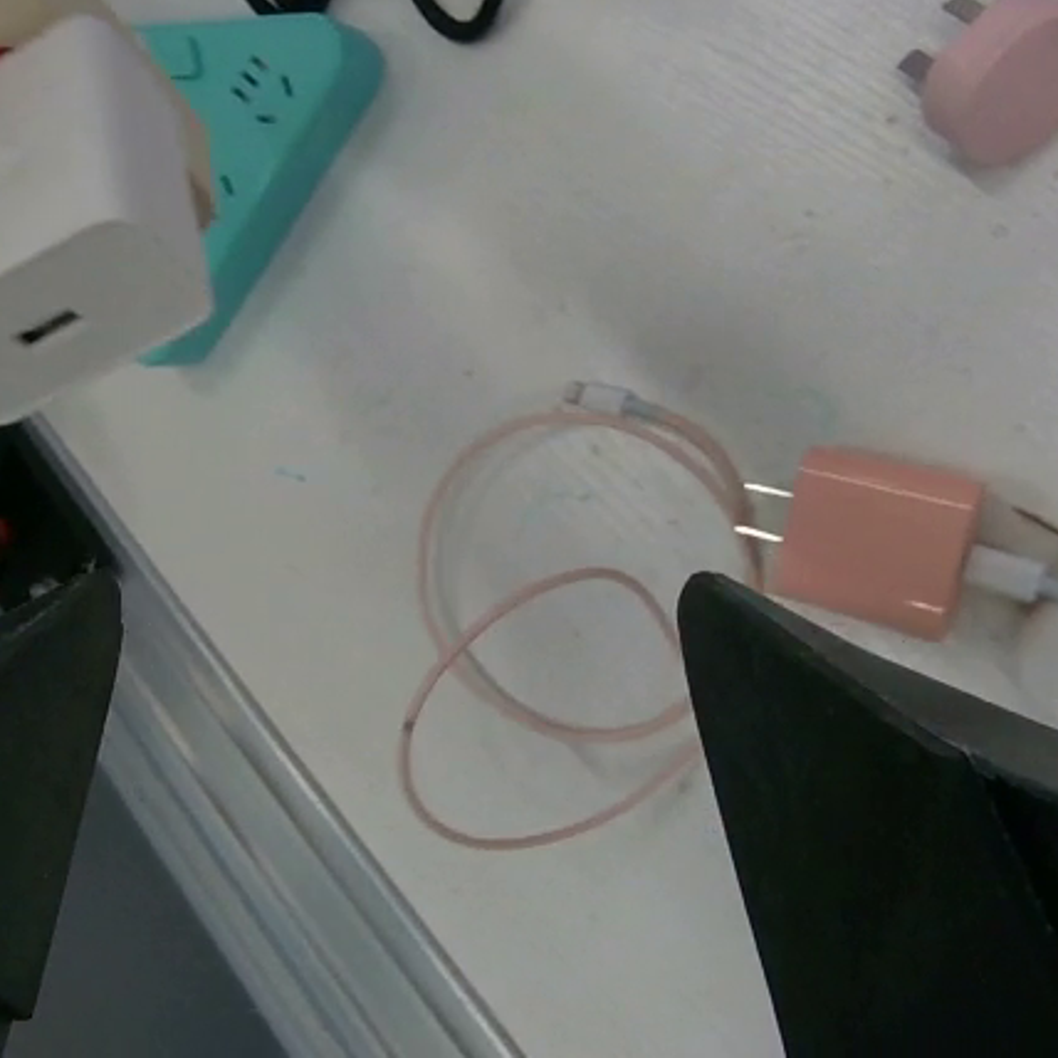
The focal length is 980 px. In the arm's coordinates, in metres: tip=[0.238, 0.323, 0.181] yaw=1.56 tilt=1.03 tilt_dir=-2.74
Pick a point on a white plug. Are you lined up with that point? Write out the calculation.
White plug: pixel (38, 231)
Where the gripper would land if it went straight down: (721, 553)
Gap right in the image ≈ -0.049 m
Gap up in the image ≈ 0.057 m
Image right, in the arm's axes = (cos(yaw), sin(yaw)) = (cos(1.56), sin(1.56)) = (0.011, 1.000)
Image up, in the arm's axes = (-sin(yaw), cos(yaw)) = (-1.000, 0.011)
Move = gap right × image right + gap up × image up = -0.049 × (0.011, 1.000) + 0.057 × (-1.000, 0.011) = (-0.058, -0.048) m
Target = tip + move = (0.238, 0.323) + (-0.058, -0.048) = (0.180, 0.275) m
Length of the move = √((-0.058)² + (-0.048)²) = 0.075 m
Lined up (within 0.02 m)? 0.075 ≥ 0.02, so no
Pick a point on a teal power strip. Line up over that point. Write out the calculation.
Teal power strip: pixel (280, 87)
Where the gripper would land if it went straight down: (721, 553)
Gap right in the image ≈ -0.140 m
Gap up in the image ≈ 0.161 m
Image right, in the arm's axes = (cos(yaw), sin(yaw)) = (cos(1.56), sin(1.56)) = (0.011, 1.000)
Image up, in the arm's axes = (-sin(yaw), cos(yaw)) = (-1.000, 0.011)
Move = gap right × image right + gap up × image up = -0.140 × (0.011, 1.000) + 0.161 × (-1.000, 0.011) = (-0.163, -0.138) m
Target = tip + move = (0.238, 0.323) + (-0.163, -0.138) = (0.075, 0.185) m
Length of the move = √((-0.163)² + (-0.138)²) = 0.214 m
Lined up before moving (within 0.02 m)? 0.214 ≥ 0.02, so no
